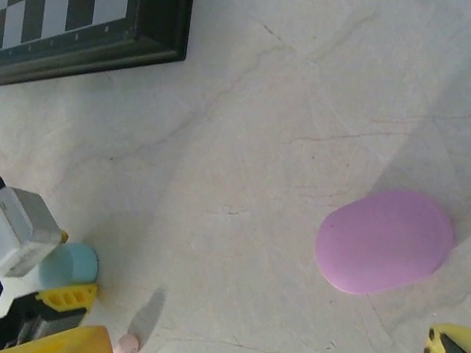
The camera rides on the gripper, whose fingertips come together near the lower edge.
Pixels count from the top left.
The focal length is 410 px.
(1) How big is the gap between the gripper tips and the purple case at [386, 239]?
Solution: Around 9.5 cm to the purple case at [386, 239].
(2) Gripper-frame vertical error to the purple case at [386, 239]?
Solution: Shift 2.1 cm down.
